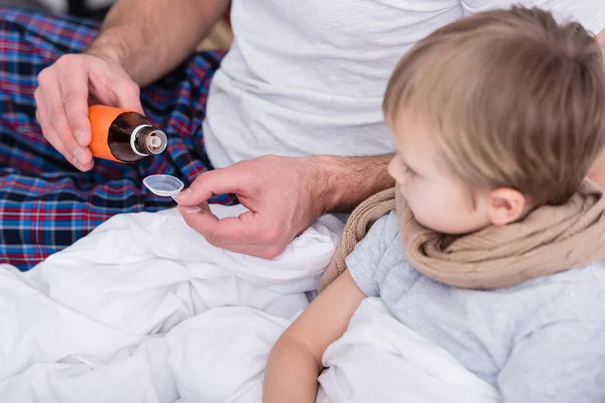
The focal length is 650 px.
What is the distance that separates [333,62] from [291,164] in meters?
0.23

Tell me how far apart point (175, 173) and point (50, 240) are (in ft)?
0.87

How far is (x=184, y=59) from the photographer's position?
1493 mm

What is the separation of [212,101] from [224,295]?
17.7 inches

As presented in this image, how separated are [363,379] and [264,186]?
0.33 m

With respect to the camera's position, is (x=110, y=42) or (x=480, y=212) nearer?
(x=480, y=212)

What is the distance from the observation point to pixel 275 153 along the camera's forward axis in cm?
124

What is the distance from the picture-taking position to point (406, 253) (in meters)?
0.84

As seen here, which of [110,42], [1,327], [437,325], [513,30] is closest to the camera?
[513,30]

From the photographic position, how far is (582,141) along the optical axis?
71 centimetres

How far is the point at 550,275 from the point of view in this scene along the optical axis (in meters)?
0.78

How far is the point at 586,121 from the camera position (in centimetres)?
70

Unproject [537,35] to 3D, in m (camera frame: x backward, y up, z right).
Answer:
(-0.71, 0.18, 0.26)

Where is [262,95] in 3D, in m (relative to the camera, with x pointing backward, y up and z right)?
(-1.25, 0.20, -0.08)

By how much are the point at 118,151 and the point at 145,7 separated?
1.75 feet

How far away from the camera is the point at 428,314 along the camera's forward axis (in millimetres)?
846

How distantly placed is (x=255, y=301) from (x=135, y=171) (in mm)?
408

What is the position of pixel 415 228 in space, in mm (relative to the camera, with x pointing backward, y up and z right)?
(-854, -35, 149)

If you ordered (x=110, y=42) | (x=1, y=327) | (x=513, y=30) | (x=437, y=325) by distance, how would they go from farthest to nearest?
1. (x=110, y=42)
2. (x=1, y=327)
3. (x=437, y=325)
4. (x=513, y=30)

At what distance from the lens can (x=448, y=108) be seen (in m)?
0.71

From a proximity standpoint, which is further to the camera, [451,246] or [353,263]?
[353,263]

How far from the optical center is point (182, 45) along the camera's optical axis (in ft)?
4.75

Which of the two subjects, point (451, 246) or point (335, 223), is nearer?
point (451, 246)
